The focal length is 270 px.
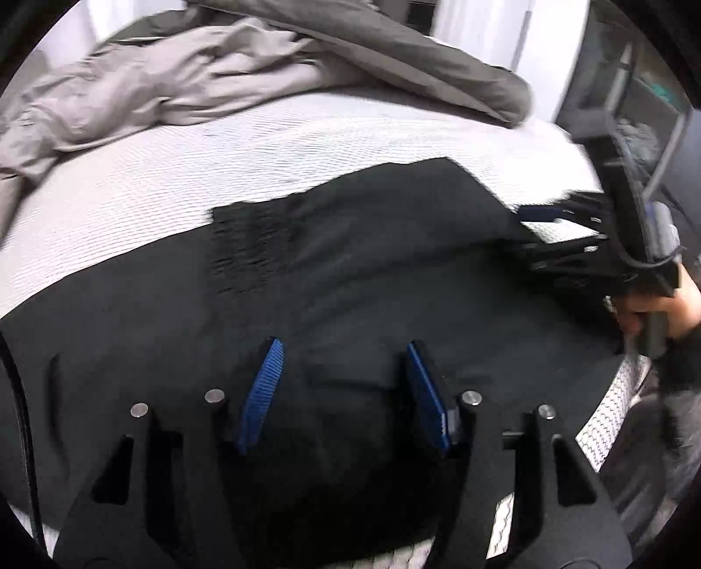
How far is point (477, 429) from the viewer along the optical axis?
0.207 ft

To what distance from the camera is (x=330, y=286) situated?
0.151 meters

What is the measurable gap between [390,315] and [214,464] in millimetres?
114

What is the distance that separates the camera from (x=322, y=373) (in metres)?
0.123

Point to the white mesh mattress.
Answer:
(175,174)

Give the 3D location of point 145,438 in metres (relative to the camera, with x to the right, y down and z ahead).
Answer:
(-0.057, 0.044, 0.051)

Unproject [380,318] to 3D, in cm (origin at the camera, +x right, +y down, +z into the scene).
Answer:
(1.8, 1.9, 14.3)

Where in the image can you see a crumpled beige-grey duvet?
(210, 79)

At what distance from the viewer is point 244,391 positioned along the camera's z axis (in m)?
0.080

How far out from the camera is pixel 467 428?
0.067 meters

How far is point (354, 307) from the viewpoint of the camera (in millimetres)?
146

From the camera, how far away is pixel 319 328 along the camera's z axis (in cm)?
13.7

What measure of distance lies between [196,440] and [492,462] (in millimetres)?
79

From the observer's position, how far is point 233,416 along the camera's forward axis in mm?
69

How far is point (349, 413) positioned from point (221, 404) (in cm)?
6.3

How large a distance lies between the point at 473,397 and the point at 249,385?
0.075 meters
